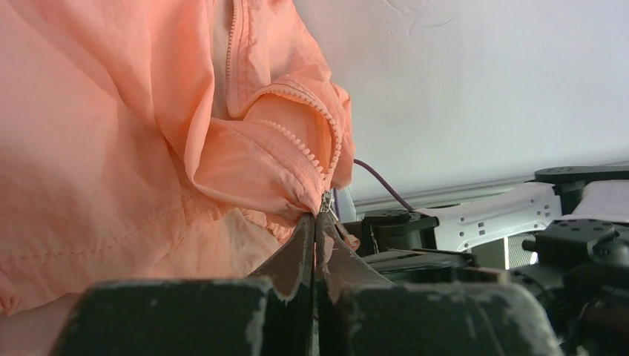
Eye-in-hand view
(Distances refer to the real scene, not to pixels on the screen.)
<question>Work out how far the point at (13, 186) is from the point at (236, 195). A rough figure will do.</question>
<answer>Best guess: 8 cm.</answer>
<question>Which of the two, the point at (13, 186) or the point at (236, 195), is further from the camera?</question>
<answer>The point at (236, 195) is more distant.</answer>
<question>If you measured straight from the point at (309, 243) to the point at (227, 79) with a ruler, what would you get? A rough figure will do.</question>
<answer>approx 20 cm</answer>
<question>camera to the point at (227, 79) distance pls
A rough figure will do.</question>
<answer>Its depth is about 26 cm.</answer>
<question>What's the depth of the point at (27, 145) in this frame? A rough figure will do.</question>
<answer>It's roughly 10 cm from the lens.</answer>
